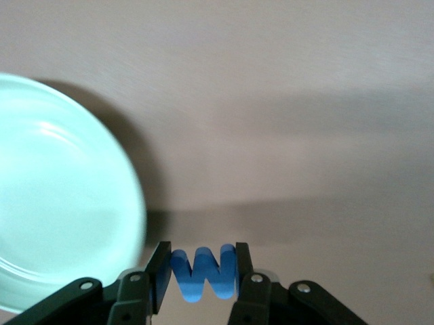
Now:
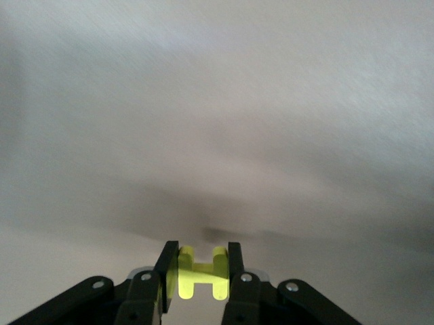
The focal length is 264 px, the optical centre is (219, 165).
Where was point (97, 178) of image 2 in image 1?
[282, 221]
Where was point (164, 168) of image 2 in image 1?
[336, 197]
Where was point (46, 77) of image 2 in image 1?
[232, 157]
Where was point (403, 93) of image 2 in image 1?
out of view
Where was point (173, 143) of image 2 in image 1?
[340, 175]
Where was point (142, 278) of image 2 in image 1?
on the gripper
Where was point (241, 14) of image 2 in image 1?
[375, 66]
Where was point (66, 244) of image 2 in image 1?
hidden
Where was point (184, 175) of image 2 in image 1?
[353, 196]
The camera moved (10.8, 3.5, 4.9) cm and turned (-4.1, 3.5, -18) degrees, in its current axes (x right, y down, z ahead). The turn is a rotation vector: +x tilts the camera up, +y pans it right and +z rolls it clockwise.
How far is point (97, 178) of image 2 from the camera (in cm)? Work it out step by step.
Match in image 1: (282, 221)
Lens distortion: small
Without the rotation = (282, 221) rotated by (4.1, -3.5, 18) degrees = (248, 215)
Parallax in x = 248 - 97 = 151 px
Pixels from centre = 248 - 219 = 29 px
Depth = (focal length * move right - pixels from centre * move ahead) / parallax = (264 * 10.8 - 29 * 4.9) / 151 = (2851.2 - 142.1) / 151 = 2709.1 / 151 = 17.9 cm
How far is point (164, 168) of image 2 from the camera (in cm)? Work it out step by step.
Match in image 1: (336, 197)
Lens distortion: small
Without the rotation = (336, 197) rotated by (4.1, -3.5, 18) degrees = (304, 209)
Parallax in x = 304 - 164 = 140 px
Pixels from centre = 304 - 219 = 85 px
Depth = (focal length * move right - pixels from centre * move ahead) / parallax = (264 * 10.8 - 85 * 4.9) / 140 = (2851.2 - 416.5) / 140 = 2434.7 / 140 = 17.4 cm
